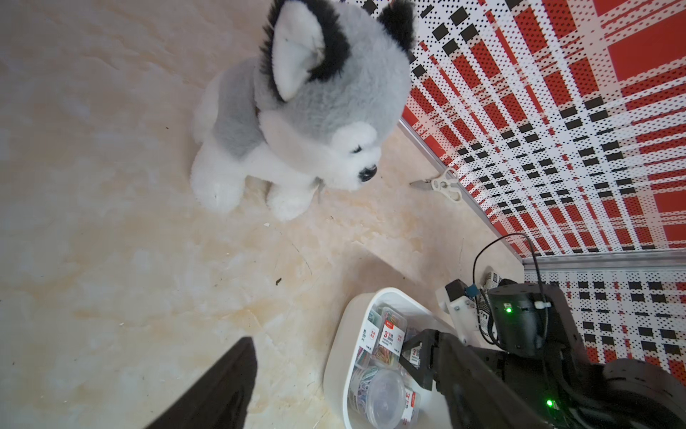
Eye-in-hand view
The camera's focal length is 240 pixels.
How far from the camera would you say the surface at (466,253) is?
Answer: 585 millimeters
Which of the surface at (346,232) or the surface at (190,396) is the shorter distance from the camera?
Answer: the surface at (190,396)
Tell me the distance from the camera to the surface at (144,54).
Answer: 259 millimeters
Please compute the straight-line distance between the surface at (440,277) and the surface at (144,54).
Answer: 557 millimeters
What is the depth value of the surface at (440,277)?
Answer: 501 millimeters
